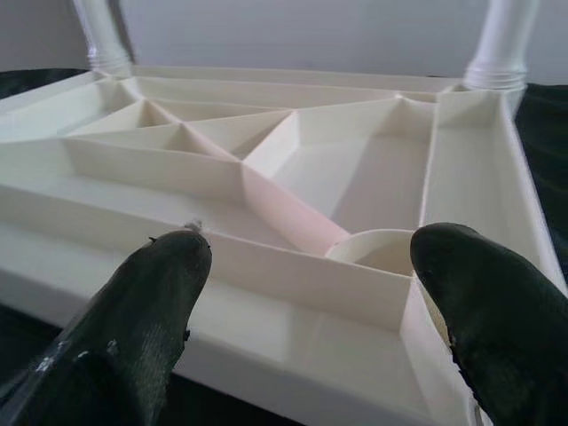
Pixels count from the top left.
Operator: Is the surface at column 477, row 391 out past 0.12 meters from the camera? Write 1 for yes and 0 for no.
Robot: 0
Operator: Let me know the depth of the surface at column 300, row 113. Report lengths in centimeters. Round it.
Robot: 27 centimeters
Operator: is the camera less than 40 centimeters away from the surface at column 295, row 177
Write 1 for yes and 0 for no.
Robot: 1
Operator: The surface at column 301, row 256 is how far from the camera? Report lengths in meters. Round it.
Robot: 0.12 meters
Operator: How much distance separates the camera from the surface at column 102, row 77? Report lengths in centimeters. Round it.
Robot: 43 centimeters
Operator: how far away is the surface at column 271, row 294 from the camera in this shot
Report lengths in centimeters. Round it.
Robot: 13 centimeters
